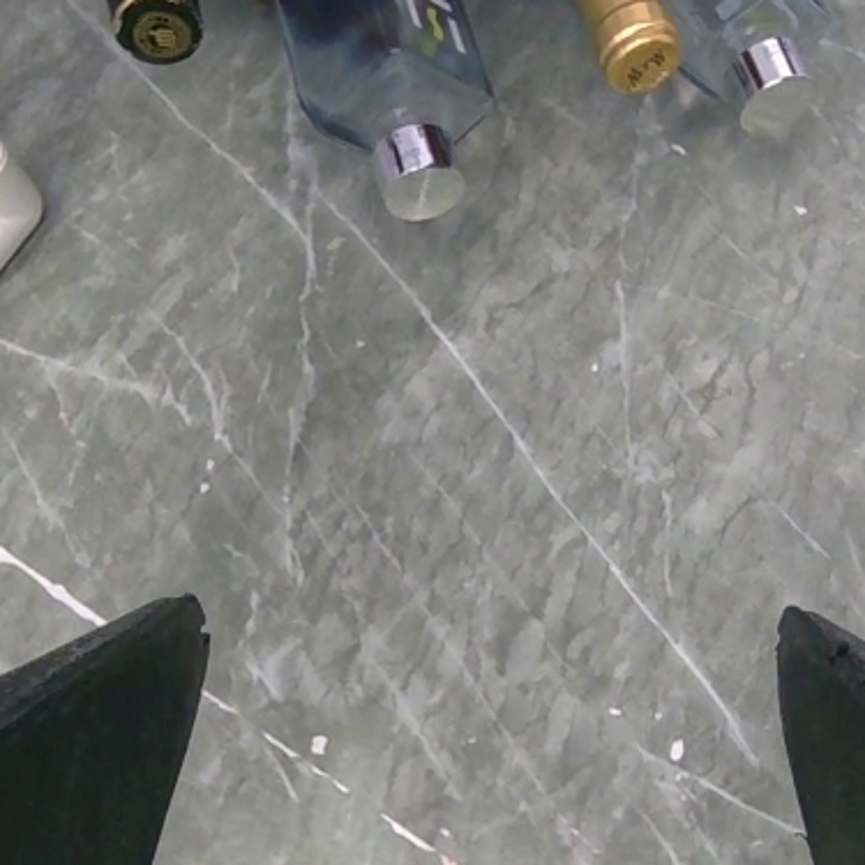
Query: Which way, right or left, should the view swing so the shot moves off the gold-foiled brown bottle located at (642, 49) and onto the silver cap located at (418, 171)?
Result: left
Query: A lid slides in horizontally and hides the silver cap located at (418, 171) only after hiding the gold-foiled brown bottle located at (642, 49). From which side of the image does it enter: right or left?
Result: right
